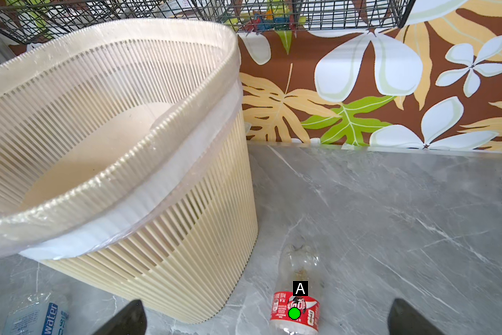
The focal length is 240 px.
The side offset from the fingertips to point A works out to 0.039 m to the right.
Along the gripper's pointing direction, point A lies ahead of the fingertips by 0.129 m.
